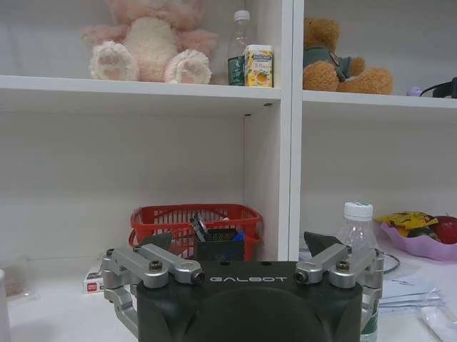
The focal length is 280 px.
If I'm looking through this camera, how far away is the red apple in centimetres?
Depth: 67.0 centimetres.
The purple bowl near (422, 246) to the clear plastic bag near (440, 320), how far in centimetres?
29.1 centimetres
